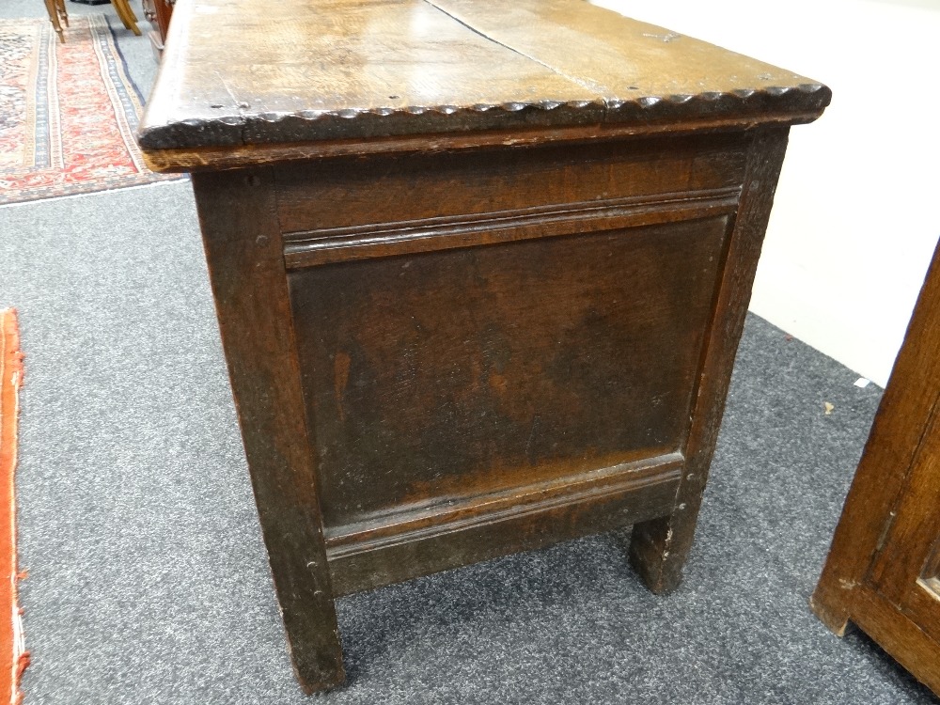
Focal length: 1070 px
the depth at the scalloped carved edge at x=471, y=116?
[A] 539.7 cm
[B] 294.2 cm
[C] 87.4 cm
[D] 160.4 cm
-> C
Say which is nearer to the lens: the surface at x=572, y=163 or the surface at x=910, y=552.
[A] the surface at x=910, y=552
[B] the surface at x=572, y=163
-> B
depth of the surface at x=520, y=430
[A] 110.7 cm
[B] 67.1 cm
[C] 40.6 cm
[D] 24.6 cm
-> A
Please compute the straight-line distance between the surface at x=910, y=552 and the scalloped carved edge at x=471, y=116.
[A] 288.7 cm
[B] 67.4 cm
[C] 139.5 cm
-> B
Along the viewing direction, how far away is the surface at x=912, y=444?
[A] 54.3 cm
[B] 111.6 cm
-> B
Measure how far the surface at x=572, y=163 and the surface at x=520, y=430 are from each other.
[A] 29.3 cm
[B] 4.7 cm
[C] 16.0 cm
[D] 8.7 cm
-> A
